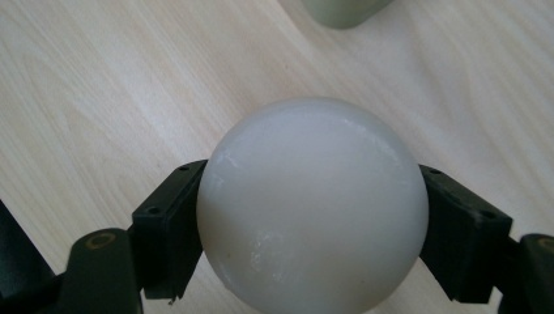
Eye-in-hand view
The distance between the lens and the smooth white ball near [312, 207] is 0.07 m.
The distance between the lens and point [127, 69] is 0.17 m.
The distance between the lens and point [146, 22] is 0.16 m.
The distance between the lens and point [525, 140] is 0.15 m.
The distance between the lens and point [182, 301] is 0.17 m.
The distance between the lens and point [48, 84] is 0.17 m.
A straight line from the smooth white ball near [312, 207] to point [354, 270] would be 0.02 m long.
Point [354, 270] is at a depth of 0.07 m.
